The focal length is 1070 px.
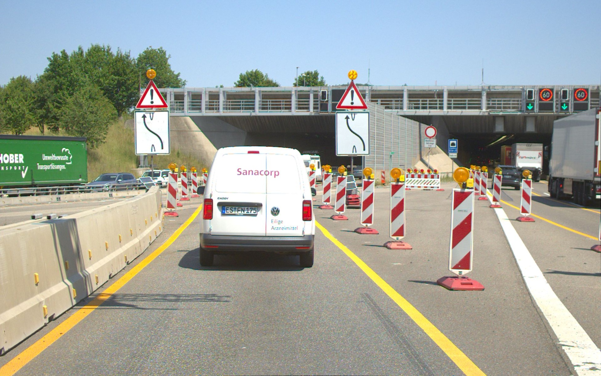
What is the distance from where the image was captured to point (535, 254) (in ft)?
64.0

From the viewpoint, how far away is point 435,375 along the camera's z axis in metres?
7.97

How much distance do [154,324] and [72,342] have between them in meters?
1.20

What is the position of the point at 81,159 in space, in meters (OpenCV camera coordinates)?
(-15.04, -1.74, 74.35)

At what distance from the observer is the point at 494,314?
11.2m

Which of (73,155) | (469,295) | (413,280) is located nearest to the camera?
(469,295)

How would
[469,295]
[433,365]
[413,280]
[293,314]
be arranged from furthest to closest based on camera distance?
1. [413,280]
2. [469,295]
3. [293,314]
4. [433,365]

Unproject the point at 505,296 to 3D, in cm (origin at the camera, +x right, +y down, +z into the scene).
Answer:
(257, 138, 1328)

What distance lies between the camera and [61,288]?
35.0 ft

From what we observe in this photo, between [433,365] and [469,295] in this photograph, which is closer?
[433,365]

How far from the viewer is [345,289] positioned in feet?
43.8

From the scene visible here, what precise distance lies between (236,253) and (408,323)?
572cm

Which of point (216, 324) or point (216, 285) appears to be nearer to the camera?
point (216, 324)

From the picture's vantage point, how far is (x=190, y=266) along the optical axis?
1575 cm

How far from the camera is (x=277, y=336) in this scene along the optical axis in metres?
9.76

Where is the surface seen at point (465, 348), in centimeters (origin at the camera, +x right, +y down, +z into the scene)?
(143, 139, 917)

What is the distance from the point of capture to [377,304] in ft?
38.9

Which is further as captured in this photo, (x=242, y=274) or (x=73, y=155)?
(x=73, y=155)

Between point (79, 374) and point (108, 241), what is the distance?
633 cm

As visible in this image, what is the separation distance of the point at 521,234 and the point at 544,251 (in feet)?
18.2

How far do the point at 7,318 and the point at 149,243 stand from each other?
9745 millimetres

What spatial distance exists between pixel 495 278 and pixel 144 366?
26.2 ft

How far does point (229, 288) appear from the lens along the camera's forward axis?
43.9 ft
